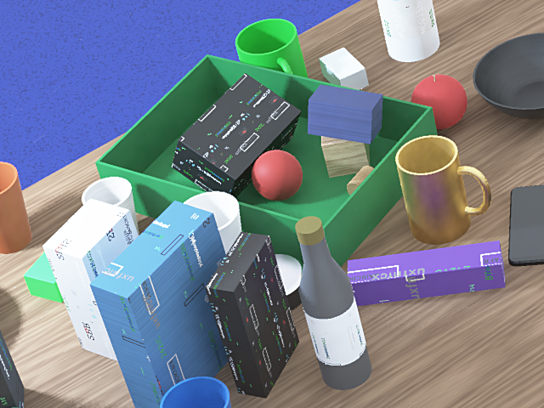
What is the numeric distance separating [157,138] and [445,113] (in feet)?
1.348

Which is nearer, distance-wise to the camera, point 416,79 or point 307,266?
point 307,266

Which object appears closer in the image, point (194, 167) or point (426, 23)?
point (194, 167)

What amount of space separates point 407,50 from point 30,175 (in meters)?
1.407

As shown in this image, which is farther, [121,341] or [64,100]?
[64,100]

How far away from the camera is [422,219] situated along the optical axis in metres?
2.313

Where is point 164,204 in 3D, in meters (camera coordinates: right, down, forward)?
(-0.143, 0.001, 2.463)

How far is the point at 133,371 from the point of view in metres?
2.164

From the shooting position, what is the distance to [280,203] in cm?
246.1

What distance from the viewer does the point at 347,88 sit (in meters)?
2.458

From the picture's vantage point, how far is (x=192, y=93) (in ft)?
8.630

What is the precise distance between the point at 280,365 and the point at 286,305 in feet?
0.239

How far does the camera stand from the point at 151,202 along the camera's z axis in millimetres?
2479

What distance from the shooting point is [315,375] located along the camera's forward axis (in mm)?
2198

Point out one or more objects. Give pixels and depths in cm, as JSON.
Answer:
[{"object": "box", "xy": [427, 273], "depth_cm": 223.7}]

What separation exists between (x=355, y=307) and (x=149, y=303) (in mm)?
237

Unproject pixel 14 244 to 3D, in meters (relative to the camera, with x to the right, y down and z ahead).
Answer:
(-0.347, 0.055, 2.497)

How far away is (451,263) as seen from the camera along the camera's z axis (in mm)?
2242
